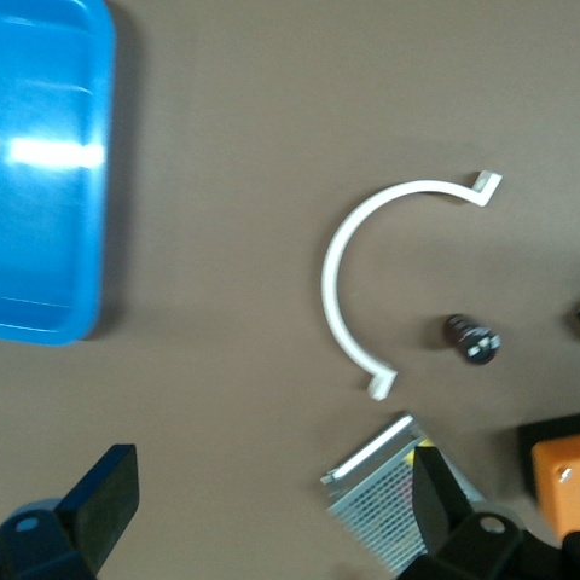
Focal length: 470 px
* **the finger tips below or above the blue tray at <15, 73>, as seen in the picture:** below
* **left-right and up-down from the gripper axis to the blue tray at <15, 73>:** 20.8 cm to the left, 21.3 cm up
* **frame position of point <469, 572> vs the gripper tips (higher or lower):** lower
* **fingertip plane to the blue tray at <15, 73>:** 20.5 cm
